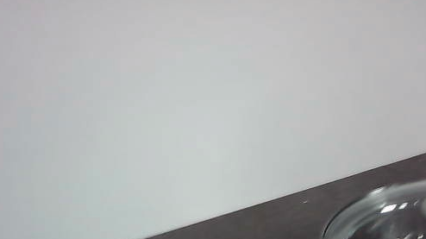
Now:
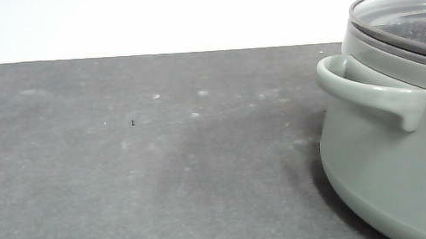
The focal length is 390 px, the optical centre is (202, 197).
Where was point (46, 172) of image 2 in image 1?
out of view
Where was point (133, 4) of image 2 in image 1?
[138, 199]
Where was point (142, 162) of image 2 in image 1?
out of view
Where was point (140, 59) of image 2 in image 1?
out of view
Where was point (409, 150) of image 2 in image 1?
out of view
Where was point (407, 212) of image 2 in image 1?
out of view
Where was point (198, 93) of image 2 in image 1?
out of view
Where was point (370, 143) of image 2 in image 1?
out of view
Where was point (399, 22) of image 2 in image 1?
[363, 227]
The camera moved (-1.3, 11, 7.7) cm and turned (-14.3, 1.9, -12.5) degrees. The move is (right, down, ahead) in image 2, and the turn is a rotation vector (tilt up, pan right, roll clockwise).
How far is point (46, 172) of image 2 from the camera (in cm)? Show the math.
Same point in image 1: out of view, so can't triangulate
Depth by eye ≈ 38.6 cm
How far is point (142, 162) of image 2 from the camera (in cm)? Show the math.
Same point in image 1: out of view, so can't triangulate
Depth by eye ≈ 39.6 cm
